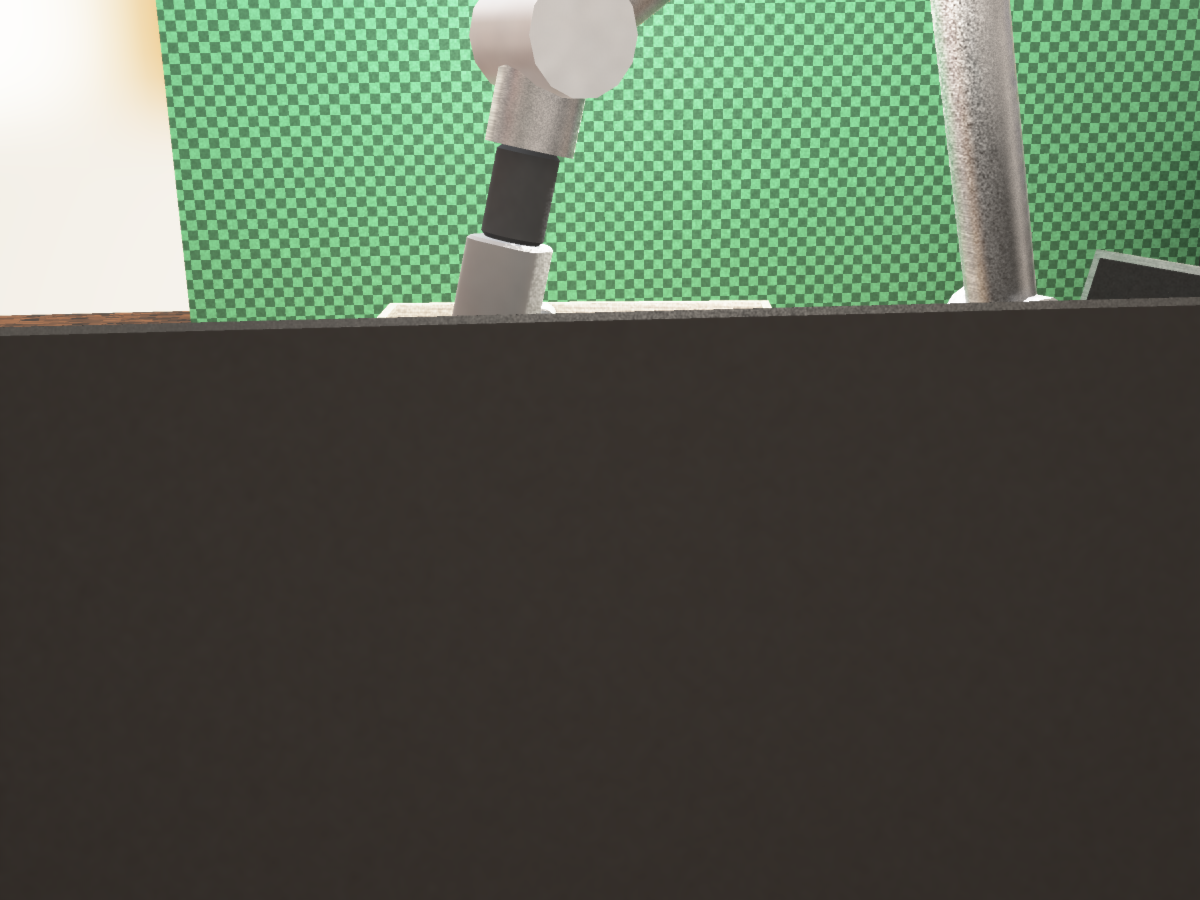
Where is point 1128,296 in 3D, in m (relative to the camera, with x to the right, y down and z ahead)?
(0.572, -0.166, 1.402)

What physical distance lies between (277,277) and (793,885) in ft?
3.754

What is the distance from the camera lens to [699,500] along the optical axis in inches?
25.77

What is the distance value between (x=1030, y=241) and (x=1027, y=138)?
2.200ft

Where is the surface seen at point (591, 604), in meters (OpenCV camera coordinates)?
(-0.004, 0.080, 0.668)

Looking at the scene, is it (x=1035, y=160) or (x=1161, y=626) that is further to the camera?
(x=1035, y=160)

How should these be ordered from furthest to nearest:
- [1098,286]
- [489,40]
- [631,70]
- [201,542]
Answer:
[631,70] → [1098,286] → [489,40] → [201,542]

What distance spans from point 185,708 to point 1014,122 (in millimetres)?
738

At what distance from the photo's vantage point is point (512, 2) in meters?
0.769

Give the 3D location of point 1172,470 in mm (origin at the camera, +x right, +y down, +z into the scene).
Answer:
(295, 11, 667)

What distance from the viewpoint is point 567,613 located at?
26.32 inches

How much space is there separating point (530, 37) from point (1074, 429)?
14.66 inches

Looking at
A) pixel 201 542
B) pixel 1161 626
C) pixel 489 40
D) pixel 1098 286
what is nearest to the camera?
pixel 201 542

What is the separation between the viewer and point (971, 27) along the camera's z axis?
96.4 centimetres

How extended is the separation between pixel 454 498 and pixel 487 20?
322 mm

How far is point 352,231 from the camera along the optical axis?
64.07 inches

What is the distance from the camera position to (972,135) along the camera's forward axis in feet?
3.286

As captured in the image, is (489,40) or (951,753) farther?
(489,40)

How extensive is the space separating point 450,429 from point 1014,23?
4.089ft

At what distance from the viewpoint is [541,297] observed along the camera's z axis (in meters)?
0.843

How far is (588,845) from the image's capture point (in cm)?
71.2

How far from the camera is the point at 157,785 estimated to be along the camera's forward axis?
68.3 cm

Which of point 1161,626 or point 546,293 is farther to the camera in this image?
point 546,293
